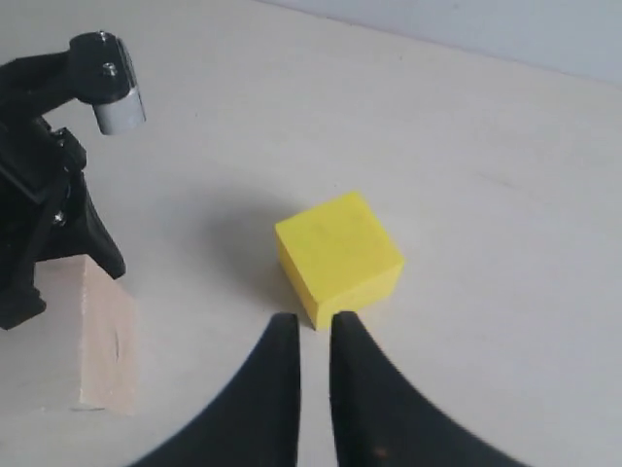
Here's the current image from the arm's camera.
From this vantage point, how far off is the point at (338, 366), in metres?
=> 0.092 m.
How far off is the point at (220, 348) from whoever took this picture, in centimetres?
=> 32.5 cm.
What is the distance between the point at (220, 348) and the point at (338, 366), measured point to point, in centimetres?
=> 25.0 cm.
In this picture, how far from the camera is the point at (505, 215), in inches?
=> 14.7 in.
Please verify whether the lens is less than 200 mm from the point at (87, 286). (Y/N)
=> N.
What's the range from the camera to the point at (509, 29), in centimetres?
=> 43.8 cm.
